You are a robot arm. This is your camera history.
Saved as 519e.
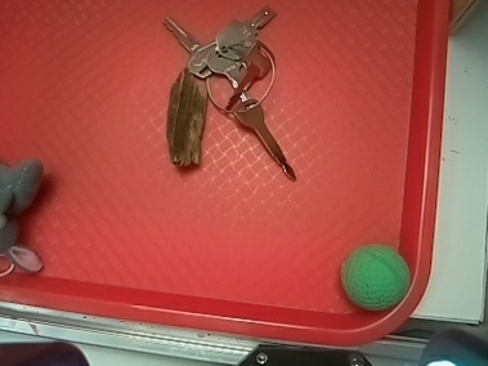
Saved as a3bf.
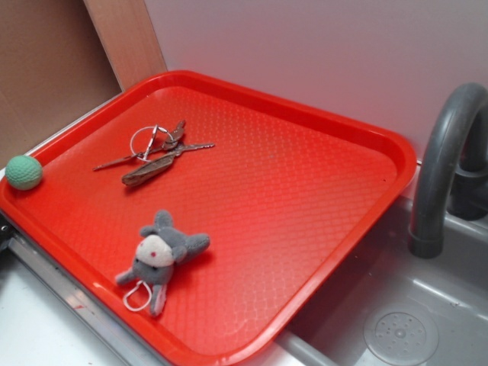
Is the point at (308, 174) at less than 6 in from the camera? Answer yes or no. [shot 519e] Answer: no
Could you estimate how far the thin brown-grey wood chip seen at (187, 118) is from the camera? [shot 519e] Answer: The image puts the thin brown-grey wood chip seen at (187, 118) at a depth of 11.1 in.
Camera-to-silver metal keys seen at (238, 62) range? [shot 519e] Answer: The silver metal keys seen at (238, 62) appear at a camera distance of 11.7 in.
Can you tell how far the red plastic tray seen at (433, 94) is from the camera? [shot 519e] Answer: Relative to the camera, the red plastic tray seen at (433, 94) sits at a depth of 11.2 in.
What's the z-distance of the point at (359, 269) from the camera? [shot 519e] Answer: From the lens, the point at (359, 269) is about 10.1 in away.
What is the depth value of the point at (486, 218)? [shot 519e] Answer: From the lens, the point at (486, 218) is about 11.3 in away.
